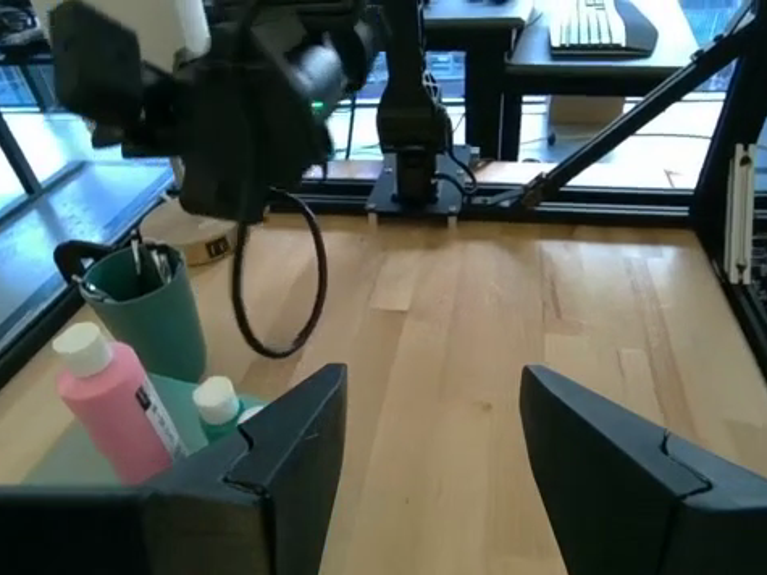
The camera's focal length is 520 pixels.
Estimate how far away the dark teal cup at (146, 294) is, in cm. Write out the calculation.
Physical size ≈ 13.9 cm
Edges: (107, 247), (205, 365)
Apparent size = √((205 − 107)² + (365 − 247)²) = 153 px
Depth = focal length × physical size ÷ apparent size = 520 × 13.9 ÷ 153 = 47.2 cm
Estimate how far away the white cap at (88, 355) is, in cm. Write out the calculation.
Physical size ≈ 3.1 cm
Edges: (69, 328), (99, 371)
Apparent size = √((99 − 69)² + (371 − 328)²) = 52 px
Depth = focal length × physical size ÷ apparent size = 520 × 3.1 ÷ 52 = 31.0 cm
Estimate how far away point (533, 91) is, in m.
1.016
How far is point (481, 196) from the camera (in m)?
0.718
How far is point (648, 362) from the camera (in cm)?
48.3
